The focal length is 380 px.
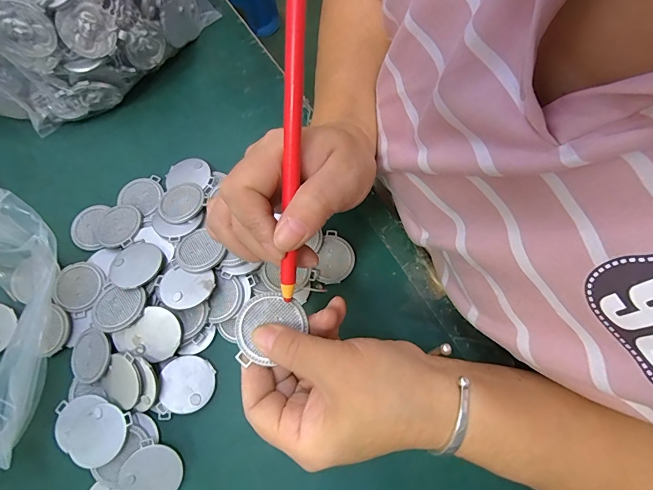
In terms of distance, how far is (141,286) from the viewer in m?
0.29

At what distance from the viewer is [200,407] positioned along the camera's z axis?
28.1cm

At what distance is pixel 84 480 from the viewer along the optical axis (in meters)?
0.27

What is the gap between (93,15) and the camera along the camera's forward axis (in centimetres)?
28.3

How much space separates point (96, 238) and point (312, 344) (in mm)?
234

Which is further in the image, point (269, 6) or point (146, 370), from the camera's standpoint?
point (269, 6)

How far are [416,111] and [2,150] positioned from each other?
387mm

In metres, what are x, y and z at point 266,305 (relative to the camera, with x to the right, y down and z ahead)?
(-0.035, 0.035, 0.218)

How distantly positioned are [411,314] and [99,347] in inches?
9.59

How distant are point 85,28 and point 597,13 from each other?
0.33m

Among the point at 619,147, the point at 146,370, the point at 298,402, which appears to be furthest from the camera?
the point at 146,370

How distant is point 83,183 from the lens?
0.34m

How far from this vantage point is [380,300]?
311 millimetres

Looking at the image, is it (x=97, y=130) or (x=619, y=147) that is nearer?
(x=619, y=147)

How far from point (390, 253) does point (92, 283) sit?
24.8cm

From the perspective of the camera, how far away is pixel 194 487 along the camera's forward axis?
0.27 meters

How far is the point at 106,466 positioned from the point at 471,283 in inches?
10.94

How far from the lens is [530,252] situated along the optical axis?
0.590ft

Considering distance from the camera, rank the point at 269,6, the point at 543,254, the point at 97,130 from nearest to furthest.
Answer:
the point at 543,254
the point at 97,130
the point at 269,6

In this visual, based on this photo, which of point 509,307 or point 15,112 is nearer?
point 509,307

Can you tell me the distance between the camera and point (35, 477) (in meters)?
0.27

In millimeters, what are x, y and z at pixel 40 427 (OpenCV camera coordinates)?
(-214, 136, 281)

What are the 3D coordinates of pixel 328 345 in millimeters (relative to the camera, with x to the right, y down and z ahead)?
(1, 50, 189)
